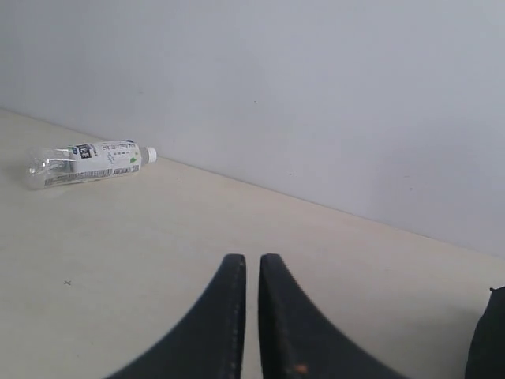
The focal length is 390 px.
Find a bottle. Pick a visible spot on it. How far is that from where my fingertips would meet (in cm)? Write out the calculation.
Where the fingertips would meet: at (256, 284), depth ≈ 12.0 cm
Bottle: at (89, 162), depth ≈ 63.8 cm
Forward = object depth - fingertip depth = 63.8 - 12.0 = 51.8 cm
Right of the fingertips ≈ -26.5 cm
Down from the fingertips ≈ -5.4 cm
Distance = sqrt(forward^2 + right^2 + down^2) = sqrt(51.8^2 + (-26.5)^2 + (-5.4)^2) = 58.4 cm
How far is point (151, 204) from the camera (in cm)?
63.6
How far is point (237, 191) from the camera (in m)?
0.726
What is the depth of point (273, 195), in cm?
73.9
